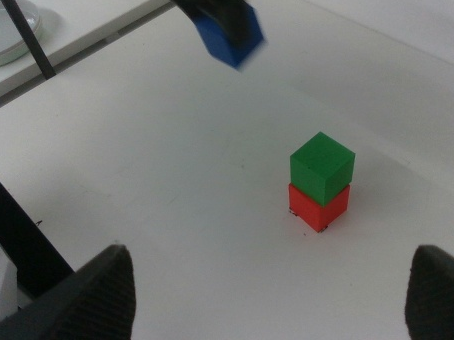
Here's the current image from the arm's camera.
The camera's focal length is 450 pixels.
**Question:** Rejecting the object shown higher in the frame, which of the red cube at (318, 215) or the green cube at (322, 161) would be chosen?
**Answer:** The red cube

**Question:** Is the red cube at (318, 215) most distant from the right or left edge of the photo?
**Answer:** Left

**Question:** Suppose the arm on whichever side of the frame is closer handles the green cube at (322, 161). Is that the right-side arm?
**Answer:** Yes

